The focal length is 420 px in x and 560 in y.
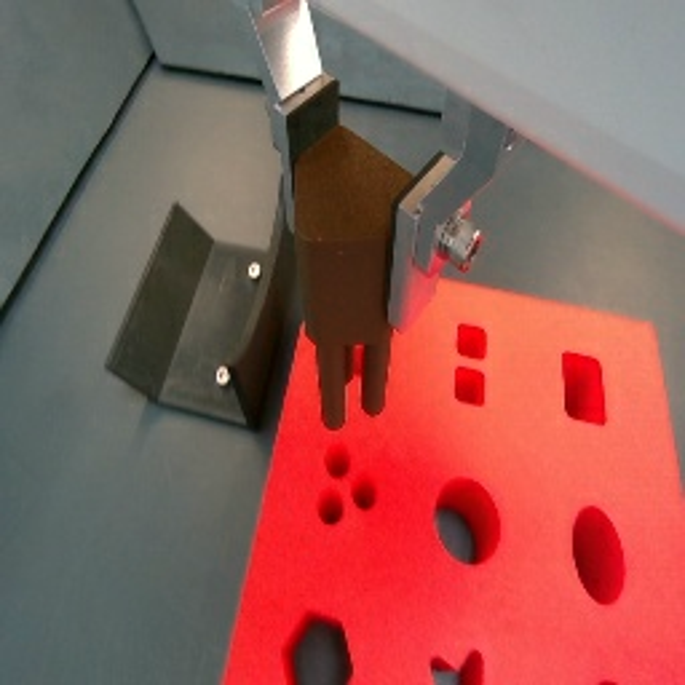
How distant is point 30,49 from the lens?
356mm

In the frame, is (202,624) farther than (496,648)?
Yes

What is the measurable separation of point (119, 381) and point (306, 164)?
242mm

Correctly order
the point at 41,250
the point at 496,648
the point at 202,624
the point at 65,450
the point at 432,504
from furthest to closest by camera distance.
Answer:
the point at 41,250
the point at 65,450
the point at 202,624
the point at 432,504
the point at 496,648

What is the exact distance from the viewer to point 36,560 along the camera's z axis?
26.8 centimetres

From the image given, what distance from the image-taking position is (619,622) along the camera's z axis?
0.673ft

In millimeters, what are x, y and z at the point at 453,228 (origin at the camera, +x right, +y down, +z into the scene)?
(33, -24, 117)

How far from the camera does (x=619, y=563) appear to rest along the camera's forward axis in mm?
220

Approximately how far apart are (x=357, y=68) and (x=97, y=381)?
33.5 cm

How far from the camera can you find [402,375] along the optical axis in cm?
26.1

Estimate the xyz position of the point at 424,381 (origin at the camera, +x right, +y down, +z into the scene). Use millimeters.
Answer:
(55, 18, 259)

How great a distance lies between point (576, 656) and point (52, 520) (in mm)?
318

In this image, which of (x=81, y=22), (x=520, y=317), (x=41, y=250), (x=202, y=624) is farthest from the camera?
(x=81, y=22)

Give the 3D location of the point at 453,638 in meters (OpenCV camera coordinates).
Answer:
(0.058, 0.109, 0.204)

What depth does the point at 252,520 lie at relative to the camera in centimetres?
27.6

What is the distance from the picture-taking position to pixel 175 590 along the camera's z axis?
0.26 metres

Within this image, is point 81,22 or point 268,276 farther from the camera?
point 81,22

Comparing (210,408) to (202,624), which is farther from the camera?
(210,408)

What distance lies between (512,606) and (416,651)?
0.171 feet

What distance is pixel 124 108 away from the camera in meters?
0.45

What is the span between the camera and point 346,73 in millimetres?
438

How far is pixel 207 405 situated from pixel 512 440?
0.20 metres

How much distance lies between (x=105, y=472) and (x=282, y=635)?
16.4cm
